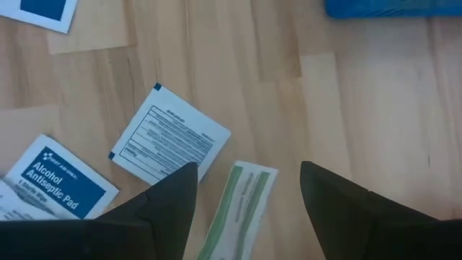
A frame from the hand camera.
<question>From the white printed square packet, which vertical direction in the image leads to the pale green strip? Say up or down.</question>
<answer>Down</answer>
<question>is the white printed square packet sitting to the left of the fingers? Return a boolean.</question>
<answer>True</answer>
